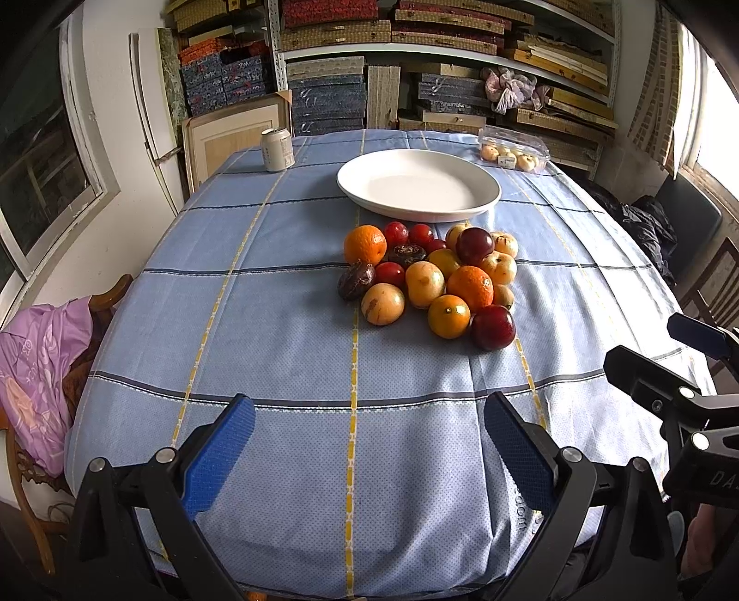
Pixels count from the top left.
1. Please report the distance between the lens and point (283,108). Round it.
109 centimeters
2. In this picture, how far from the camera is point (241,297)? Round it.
29 centimeters
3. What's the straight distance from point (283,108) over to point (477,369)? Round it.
147 centimeters
